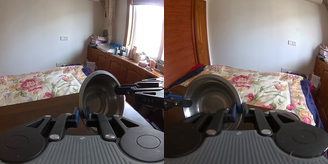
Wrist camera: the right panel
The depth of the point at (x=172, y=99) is 12.9 centimetres.
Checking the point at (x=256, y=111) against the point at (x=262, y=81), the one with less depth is the point at (x=256, y=111).
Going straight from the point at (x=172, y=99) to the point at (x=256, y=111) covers 14.9 centimetres.
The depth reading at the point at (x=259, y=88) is 95.3 centimetres.
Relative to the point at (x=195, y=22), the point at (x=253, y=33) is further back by 74.9 centimetres.
